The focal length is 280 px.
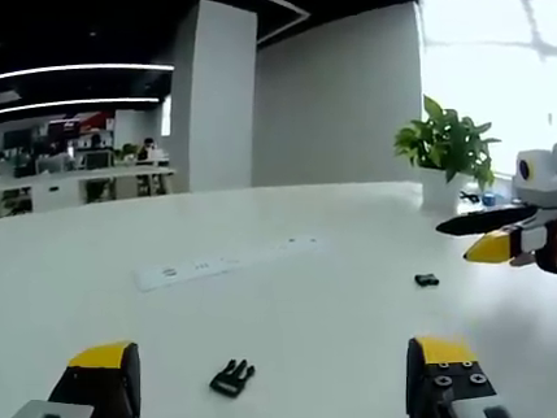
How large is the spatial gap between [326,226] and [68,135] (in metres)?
5.171

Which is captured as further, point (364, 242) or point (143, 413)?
point (364, 242)

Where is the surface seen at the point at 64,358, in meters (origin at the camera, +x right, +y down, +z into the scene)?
(-0.148, 0.104, 0.125)

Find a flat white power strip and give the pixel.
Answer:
(227,261)

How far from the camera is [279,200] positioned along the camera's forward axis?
2.308 feet

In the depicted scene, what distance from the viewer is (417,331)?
0.188 m

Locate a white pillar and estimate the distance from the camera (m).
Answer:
(213,100), 2.241 m

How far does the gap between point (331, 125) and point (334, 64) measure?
0.667 metres

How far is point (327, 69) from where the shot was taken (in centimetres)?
259.1

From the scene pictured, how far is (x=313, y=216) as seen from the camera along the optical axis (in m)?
0.560

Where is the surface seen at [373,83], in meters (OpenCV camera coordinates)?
(0.878, -1.149, 2.233)

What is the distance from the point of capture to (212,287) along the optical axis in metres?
0.257

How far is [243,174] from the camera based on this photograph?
97.95 inches

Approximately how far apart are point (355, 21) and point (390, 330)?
9.680 feet

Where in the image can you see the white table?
(5,318)

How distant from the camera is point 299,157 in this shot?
303.5 centimetres

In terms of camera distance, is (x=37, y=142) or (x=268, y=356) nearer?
(x=268, y=356)

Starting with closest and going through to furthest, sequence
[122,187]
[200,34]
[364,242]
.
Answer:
[364,242]
[200,34]
[122,187]

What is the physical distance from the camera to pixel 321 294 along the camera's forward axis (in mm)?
253

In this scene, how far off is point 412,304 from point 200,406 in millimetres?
205

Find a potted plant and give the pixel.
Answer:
(445, 143)
